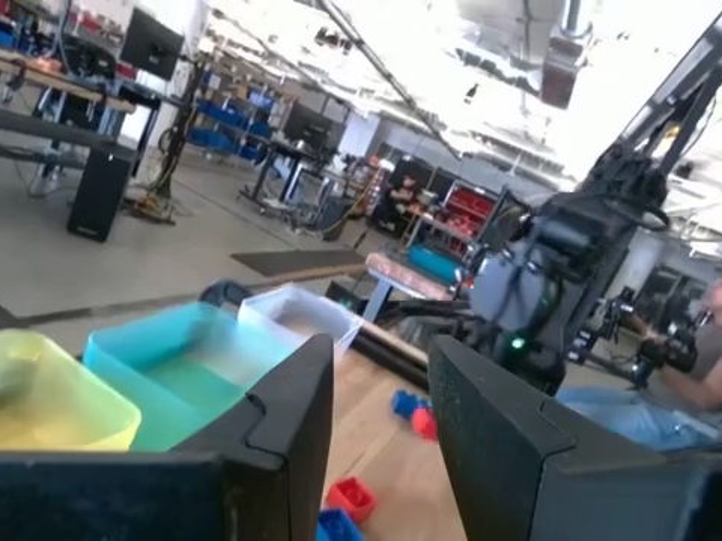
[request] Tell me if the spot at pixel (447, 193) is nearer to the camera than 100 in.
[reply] no
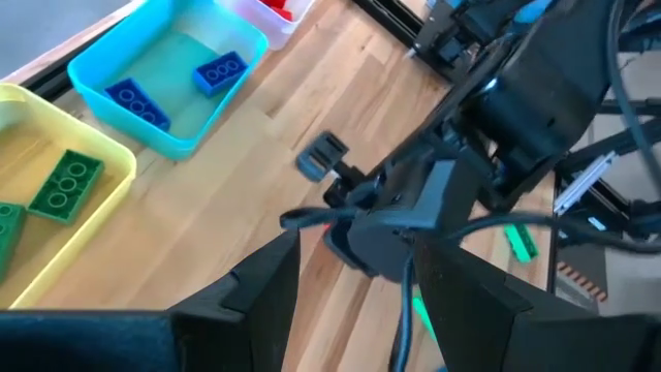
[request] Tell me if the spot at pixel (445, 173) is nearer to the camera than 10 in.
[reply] yes
